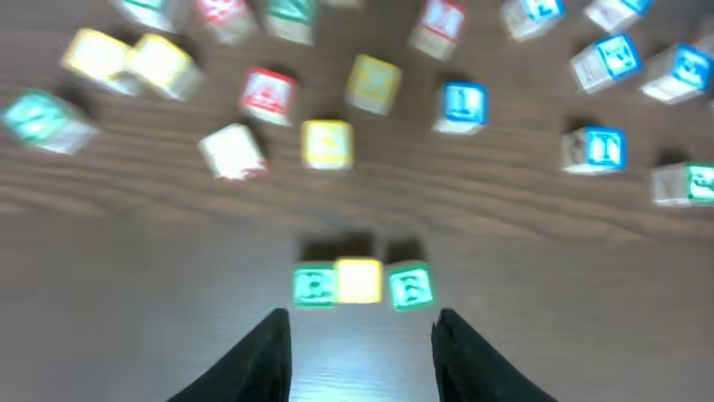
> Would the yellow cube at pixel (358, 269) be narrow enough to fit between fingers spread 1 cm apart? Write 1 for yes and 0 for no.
0
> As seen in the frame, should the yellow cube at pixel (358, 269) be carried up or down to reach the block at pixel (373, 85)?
up
